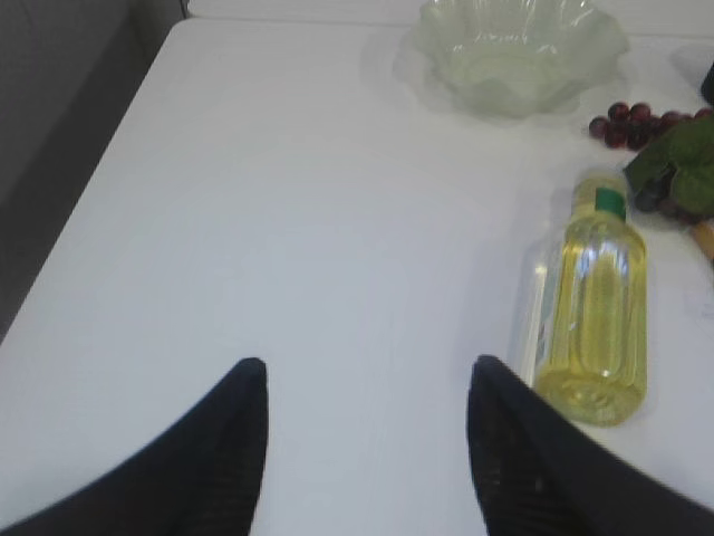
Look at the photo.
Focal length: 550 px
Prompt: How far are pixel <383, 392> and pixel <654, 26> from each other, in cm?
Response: ~58.6 cm.

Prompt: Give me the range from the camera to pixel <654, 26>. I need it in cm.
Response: ~67.6 cm.

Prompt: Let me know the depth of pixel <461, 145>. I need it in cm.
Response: ~54.5 cm.

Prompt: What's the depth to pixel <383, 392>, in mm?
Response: ~384 mm.

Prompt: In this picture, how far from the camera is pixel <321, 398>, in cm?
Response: ~38.0 cm.

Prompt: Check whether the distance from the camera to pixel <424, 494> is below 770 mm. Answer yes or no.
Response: Yes.

